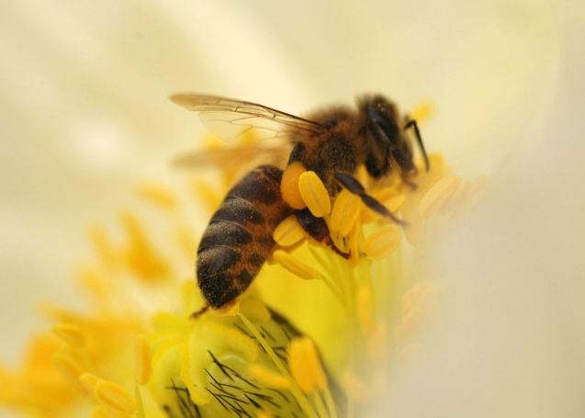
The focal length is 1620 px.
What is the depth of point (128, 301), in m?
0.090
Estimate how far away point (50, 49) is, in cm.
9.7
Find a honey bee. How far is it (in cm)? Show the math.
Pixel: (263, 184)
Edge pixels: (196, 259), (395, 105)
Apparent size = √((395 - 196)² + (259 - 105)²) = 252 px
True size ≈ 1.1 cm
Depth = focal length · true size / apparent size = 1620 · 1.1 / 252 = 7.1 cm
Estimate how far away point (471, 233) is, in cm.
6.1
